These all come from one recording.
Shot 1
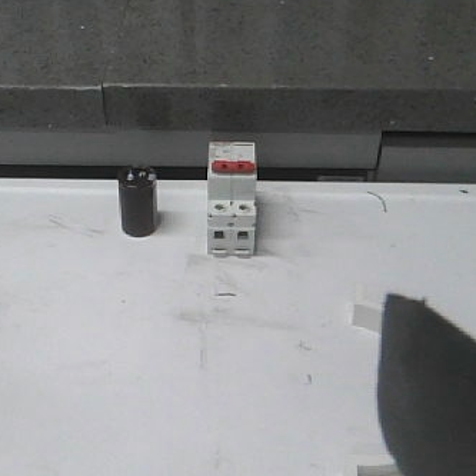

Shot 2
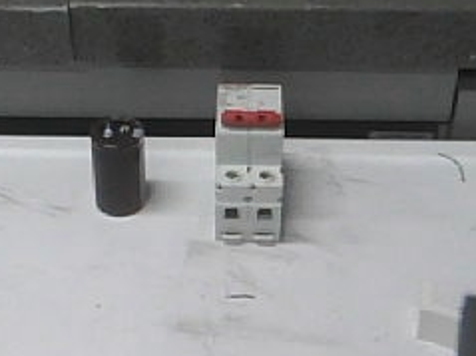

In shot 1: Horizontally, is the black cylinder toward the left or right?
left
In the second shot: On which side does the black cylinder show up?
left
